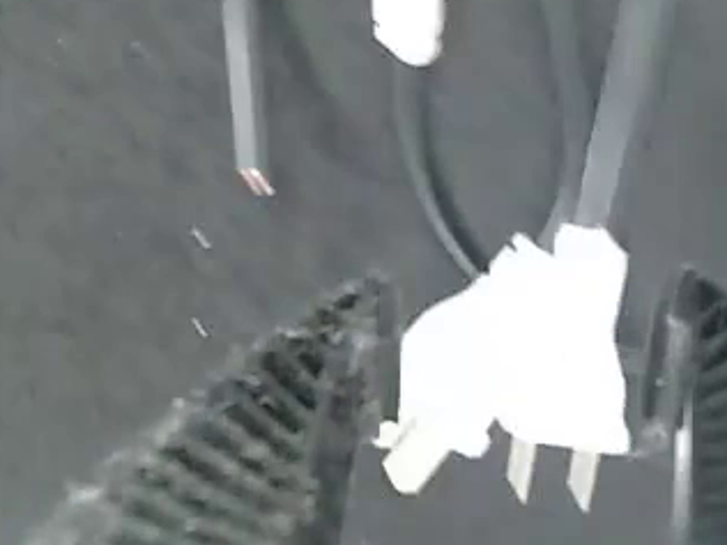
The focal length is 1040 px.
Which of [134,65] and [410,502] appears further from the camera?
[410,502]

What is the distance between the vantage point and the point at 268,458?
10.0 cm

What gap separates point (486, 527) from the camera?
23.5 centimetres

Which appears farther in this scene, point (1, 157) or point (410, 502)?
point (410, 502)

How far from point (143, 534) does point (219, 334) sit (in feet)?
0.41

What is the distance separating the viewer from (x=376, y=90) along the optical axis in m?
0.19

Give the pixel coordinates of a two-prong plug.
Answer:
(525, 375)

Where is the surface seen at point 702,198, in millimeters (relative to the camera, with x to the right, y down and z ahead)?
(66, -14, 197)

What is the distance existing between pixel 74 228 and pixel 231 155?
0.03 metres

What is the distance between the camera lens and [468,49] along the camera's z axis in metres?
0.19

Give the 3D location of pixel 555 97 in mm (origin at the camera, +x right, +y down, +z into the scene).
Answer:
(36, -32, 190)

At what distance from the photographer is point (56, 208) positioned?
0.21 meters

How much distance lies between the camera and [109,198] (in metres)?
0.21

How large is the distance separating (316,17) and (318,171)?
0.098 feet

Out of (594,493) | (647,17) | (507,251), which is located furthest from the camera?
(594,493)

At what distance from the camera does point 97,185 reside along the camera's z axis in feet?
0.67

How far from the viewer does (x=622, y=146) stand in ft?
0.63

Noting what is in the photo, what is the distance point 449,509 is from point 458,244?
64 mm
